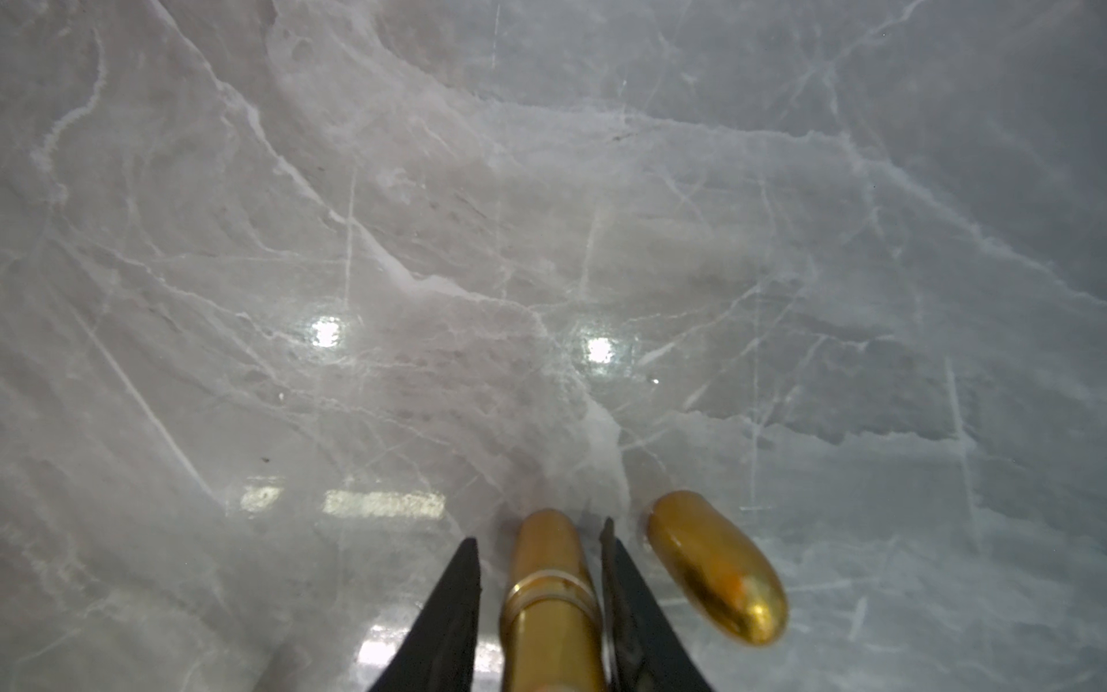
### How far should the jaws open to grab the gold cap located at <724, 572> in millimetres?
18

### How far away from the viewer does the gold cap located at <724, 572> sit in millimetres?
77

